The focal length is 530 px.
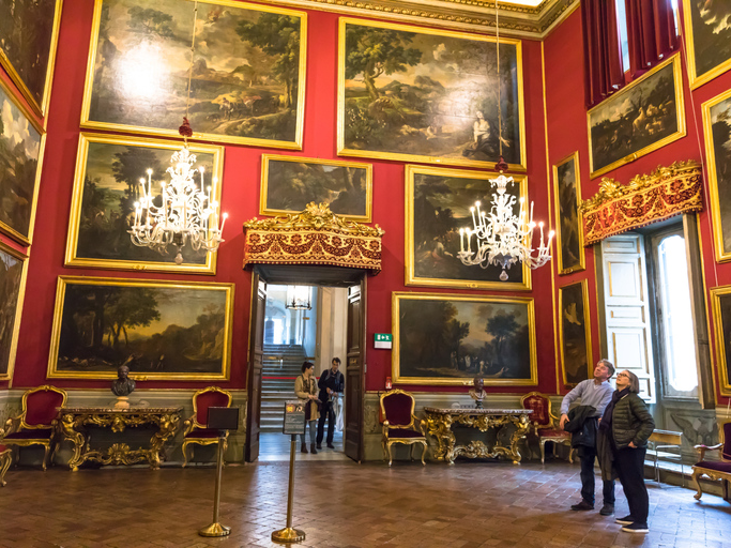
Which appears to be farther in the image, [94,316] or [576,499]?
[94,316]

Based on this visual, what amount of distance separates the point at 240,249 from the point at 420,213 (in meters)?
3.42

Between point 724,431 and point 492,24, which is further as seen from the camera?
point 492,24

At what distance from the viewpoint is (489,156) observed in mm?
10745

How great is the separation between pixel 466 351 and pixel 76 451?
6509 millimetres

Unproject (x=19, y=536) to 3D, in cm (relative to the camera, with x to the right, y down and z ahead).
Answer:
(-281, 213, 429)

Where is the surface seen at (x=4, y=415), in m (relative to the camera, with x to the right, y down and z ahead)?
(-5.36, 2.11, 7.84)

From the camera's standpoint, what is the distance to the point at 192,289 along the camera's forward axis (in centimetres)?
902

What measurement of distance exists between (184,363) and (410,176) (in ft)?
17.4

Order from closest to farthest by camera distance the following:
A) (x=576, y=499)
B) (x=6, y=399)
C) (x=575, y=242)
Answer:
(x=576, y=499) < (x=6, y=399) < (x=575, y=242)

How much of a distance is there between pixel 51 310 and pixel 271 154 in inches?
177

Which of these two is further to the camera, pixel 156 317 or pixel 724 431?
pixel 156 317

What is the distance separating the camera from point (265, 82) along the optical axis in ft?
33.1

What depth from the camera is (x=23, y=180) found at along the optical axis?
26.3ft

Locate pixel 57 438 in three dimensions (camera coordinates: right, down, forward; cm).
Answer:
(-463, 247, 794)

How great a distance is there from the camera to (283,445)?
410 inches

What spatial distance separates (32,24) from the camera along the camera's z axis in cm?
807

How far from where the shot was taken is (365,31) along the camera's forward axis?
421 inches

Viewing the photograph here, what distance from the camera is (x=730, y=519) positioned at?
17.8 feet

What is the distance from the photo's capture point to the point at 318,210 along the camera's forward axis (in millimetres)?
9080

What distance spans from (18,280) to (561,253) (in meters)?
9.28

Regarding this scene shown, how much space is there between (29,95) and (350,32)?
586 centimetres

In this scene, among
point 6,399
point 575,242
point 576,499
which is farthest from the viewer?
point 575,242
